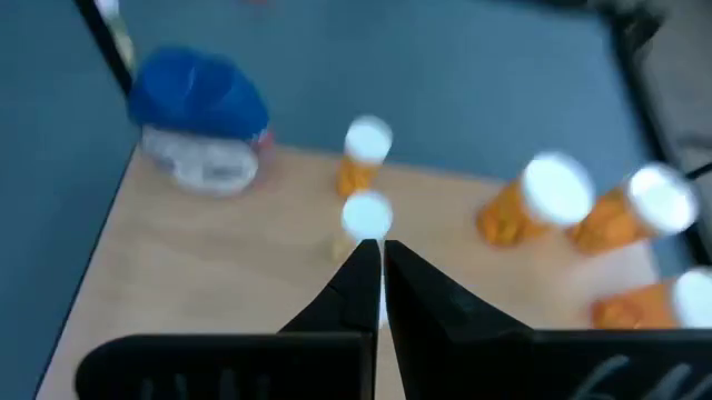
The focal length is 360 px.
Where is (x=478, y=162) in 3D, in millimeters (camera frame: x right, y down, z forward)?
(123, -34, 356)

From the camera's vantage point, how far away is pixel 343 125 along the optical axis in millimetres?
344

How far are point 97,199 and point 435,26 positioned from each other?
39.7 centimetres

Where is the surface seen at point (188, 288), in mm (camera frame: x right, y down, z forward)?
(-98, 54, 213)

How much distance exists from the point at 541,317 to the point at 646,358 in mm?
247

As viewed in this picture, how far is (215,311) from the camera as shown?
0.690 feet

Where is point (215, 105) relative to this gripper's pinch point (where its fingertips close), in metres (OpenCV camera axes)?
(-0.075, -0.061, 0.058)

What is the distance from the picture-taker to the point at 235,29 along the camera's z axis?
14.61 inches

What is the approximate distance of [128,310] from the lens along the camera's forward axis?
0.661 feet

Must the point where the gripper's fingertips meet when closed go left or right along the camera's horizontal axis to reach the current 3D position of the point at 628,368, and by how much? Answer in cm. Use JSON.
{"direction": "right", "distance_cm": 1.7}

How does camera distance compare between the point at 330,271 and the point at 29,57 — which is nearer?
the point at 330,271

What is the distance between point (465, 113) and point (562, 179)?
0.180 meters

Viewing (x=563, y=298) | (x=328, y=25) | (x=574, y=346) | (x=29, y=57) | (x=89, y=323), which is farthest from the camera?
(x=328, y=25)

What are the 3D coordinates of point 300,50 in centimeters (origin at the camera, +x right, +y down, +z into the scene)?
(-5.5, -15.3, 37.6)

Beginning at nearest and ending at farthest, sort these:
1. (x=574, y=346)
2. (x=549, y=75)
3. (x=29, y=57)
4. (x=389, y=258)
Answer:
(x=574, y=346)
(x=389, y=258)
(x=29, y=57)
(x=549, y=75)

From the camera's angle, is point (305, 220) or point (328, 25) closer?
point (305, 220)

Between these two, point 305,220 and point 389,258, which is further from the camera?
point 305,220

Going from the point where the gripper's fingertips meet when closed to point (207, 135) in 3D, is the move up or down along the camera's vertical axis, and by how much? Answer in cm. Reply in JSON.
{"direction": "up", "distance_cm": 4.9}

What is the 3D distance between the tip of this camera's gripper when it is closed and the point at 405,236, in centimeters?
15.0

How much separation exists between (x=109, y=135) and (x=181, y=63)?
6.65 inches

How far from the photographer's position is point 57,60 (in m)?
0.313

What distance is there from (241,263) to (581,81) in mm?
457

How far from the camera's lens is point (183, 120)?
170 millimetres

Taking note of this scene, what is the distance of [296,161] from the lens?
0.869ft

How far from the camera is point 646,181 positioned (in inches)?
9.28

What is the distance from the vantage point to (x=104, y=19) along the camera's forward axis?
178 mm

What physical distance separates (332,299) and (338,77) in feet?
1.093
